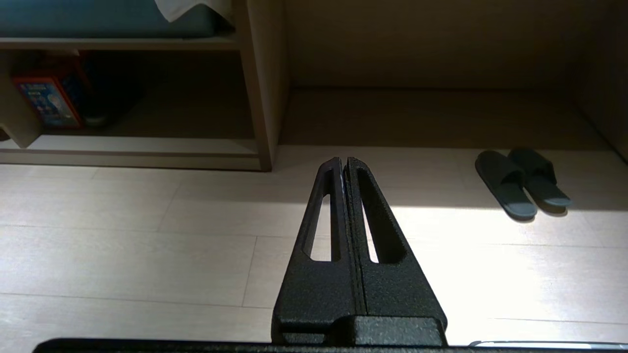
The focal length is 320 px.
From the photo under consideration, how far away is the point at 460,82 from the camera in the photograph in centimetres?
132.4

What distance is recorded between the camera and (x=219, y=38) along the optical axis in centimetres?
77.1

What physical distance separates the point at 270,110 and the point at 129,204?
0.518 metres

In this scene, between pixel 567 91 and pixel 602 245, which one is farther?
pixel 567 91

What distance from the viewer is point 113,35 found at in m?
0.780

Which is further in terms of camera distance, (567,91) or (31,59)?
(567,91)

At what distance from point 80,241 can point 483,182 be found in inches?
47.20

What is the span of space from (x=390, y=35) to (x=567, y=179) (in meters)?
0.784

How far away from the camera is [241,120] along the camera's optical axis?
1.119m

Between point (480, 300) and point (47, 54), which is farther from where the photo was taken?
point (47, 54)

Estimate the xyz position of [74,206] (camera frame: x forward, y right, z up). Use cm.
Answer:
(97.1, -73.7, -8.4)

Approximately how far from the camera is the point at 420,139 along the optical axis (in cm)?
114.2

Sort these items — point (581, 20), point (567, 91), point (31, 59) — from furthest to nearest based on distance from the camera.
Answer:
1. point (567, 91)
2. point (581, 20)
3. point (31, 59)

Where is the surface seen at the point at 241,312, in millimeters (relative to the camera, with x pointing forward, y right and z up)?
(739, -172, -310)

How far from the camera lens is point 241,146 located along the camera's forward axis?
102.4 centimetres

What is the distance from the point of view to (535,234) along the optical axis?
33.99 inches

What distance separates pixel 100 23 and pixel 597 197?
1434mm

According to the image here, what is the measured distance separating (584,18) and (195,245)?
1.521 meters

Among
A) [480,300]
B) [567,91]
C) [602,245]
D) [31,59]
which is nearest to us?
[480,300]

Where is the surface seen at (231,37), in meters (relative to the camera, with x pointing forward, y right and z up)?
(0.772, -0.201, 0.344)

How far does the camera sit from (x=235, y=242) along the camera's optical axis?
0.872 m

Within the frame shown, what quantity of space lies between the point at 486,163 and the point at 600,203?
1.068 feet

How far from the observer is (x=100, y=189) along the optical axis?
1.016 metres
